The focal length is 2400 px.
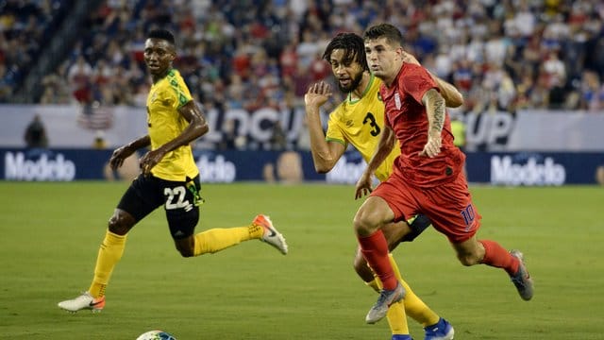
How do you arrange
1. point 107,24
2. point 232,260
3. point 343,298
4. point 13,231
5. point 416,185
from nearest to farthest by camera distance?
point 416,185 → point 343,298 → point 232,260 → point 13,231 → point 107,24

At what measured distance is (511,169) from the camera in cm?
5337

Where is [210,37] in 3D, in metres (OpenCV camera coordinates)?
(-2.33, -3.40, 61.59)

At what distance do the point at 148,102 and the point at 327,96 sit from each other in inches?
149

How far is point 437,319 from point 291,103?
38635mm

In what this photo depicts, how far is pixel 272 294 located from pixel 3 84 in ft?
125

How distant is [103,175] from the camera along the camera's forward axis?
5428cm

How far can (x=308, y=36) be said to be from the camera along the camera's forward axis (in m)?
60.2

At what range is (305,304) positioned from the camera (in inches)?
826

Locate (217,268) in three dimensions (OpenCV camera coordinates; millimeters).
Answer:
(-925, 1081, 26344)

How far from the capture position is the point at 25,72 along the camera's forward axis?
2451 inches

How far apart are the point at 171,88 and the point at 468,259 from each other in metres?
4.07

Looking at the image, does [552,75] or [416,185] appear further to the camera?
[552,75]

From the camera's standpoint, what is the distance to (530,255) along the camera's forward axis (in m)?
28.8

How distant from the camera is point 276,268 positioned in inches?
1036

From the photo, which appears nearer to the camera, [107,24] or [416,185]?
[416,185]

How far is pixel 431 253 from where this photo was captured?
96.5ft

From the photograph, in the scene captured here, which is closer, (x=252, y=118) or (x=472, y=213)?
(x=472, y=213)

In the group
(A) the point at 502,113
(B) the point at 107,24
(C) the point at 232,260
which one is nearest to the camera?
(C) the point at 232,260

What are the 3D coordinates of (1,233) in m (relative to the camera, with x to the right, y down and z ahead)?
(-4.11, 0.87, 32.87)

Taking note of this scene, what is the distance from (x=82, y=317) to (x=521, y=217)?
1991cm

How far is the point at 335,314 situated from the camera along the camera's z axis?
19.8m

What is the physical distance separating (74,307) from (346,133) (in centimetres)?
294
